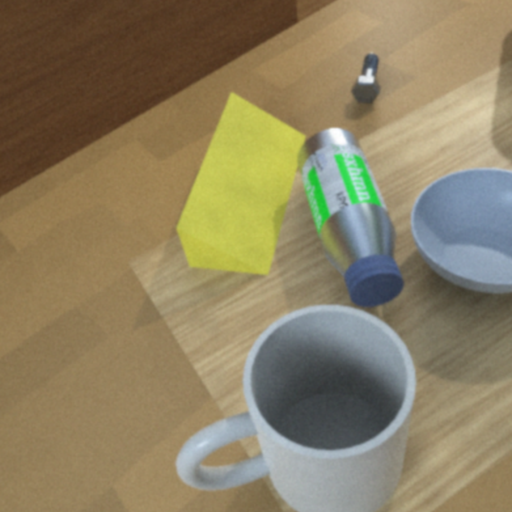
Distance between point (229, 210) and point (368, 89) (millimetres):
157
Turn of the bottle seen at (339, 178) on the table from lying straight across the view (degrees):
81
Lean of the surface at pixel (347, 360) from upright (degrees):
0
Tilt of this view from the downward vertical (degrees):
40
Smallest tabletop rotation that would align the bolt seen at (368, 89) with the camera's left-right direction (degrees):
77
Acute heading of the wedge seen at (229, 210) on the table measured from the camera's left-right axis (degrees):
77
